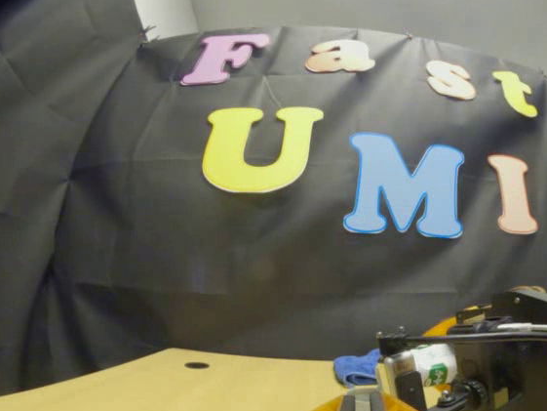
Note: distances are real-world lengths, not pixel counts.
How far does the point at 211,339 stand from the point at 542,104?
1.538 m

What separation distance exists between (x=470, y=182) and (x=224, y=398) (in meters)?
0.905

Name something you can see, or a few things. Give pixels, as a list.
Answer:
- bottle [418, 362]

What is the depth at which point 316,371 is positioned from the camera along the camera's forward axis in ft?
2.013

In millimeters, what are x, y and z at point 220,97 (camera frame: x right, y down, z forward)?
(-202, -422, 1016)

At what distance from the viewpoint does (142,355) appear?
787 millimetres

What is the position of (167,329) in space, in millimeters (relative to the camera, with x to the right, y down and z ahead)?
(-330, 375, 809)

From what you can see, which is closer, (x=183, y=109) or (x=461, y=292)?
(x=461, y=292)

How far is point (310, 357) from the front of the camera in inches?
28.76

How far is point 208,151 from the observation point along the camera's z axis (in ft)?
3.102

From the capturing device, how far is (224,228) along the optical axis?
865mm

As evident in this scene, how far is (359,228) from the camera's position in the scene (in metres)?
0.813

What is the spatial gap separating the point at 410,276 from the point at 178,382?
644 mm

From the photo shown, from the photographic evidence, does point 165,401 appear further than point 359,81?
No

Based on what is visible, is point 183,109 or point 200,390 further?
point 183,109

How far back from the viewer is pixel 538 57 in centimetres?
101.0

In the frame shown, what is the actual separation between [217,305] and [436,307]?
598 millimetres

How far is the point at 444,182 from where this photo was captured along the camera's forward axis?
0.821 meters
